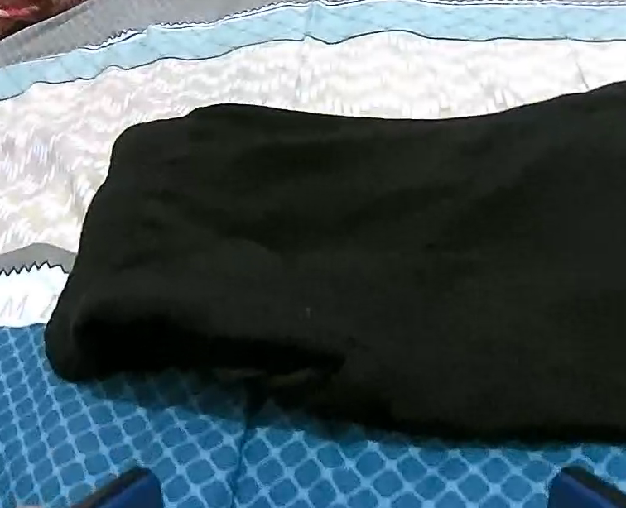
Query: Find the blue patterned cover. Give the pixel, then the depth in centimeters. It may not be in the frame, in which case answer 'None'.
Result: (348,506), 20.6cm
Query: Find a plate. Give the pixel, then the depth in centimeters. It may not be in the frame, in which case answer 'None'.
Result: None
